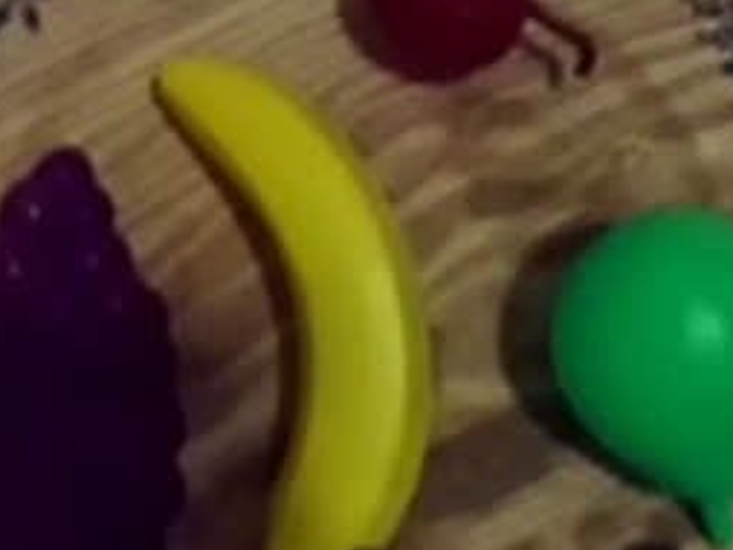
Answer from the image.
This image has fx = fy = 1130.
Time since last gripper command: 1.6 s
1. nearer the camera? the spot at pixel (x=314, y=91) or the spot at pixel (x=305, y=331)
the spot at pixel (x=305, y=331)
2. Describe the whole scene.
Several toy-like fruits lie on a wooden surface with visible grain. A curved yellow banana is in the middle, with a dark purple bunch of grapes on the left and a rounded green object on the right. A dark red round object with a stem is partly visible at the top.
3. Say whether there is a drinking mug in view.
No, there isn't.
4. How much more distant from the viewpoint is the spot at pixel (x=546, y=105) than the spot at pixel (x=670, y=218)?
roughly 52 mm
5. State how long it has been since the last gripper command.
1.6 s
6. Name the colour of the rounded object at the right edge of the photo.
It is green.
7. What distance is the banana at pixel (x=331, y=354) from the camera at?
roughly 286 mm
